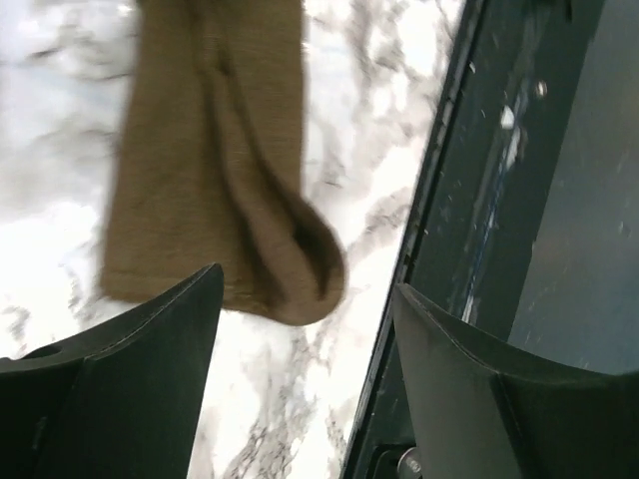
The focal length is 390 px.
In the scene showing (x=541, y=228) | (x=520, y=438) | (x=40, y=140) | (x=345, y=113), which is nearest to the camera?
(x=520, y=438)

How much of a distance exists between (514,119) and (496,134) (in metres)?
0.024

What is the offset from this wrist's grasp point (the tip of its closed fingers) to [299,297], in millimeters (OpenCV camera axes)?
(-5, 9, 50)

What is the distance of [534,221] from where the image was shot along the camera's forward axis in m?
0.353

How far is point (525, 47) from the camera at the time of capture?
331mm

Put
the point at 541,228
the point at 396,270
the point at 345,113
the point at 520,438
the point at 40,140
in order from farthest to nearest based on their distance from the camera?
the point at 541,228, the point at 396,270, the point at 345,113, the point at 40,140, the point at 520,438

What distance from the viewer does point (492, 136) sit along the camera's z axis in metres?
0.327

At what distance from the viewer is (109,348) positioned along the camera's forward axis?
3.33 inches

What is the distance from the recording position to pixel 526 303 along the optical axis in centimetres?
36.1

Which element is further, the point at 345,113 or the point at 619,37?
the point at 619,37

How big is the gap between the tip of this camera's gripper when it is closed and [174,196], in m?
0.110

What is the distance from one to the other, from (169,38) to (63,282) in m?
0.143

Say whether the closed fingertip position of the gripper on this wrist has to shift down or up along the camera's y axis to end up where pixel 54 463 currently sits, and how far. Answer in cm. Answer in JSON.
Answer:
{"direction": "down", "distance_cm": 1.7}

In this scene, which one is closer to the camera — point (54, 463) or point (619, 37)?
point (54, 463)

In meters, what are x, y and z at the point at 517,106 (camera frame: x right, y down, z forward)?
(0.168, -0.119, 0.334)

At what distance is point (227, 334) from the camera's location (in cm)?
24.9

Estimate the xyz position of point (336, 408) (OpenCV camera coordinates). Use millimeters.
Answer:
(11, 122, 290)

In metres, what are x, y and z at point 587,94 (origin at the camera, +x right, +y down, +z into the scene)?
(0.252, -0.143, 0.367)

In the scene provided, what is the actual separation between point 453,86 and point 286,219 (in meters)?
0.192

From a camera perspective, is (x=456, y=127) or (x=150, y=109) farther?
(x=456, y=127)

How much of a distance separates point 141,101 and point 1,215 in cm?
9.0

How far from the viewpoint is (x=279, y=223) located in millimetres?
207

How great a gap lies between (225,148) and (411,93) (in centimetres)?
15.6

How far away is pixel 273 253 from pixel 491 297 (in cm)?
22.6

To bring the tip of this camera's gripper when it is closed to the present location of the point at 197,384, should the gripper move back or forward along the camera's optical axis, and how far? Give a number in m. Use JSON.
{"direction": "back", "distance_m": 0.027}

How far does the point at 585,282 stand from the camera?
39.6cm

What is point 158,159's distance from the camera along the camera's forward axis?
21.1 centimetres
